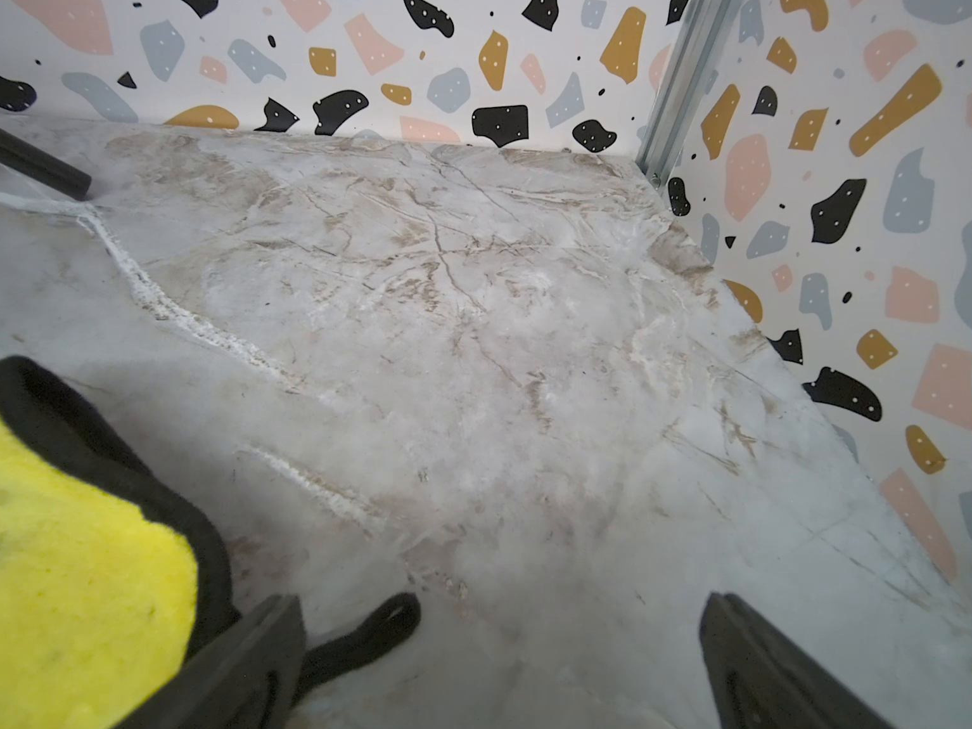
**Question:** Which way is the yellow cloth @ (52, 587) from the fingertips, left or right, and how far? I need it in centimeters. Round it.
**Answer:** 13 cm to the left

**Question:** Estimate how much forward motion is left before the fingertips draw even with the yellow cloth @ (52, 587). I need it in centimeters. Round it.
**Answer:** 2 cm

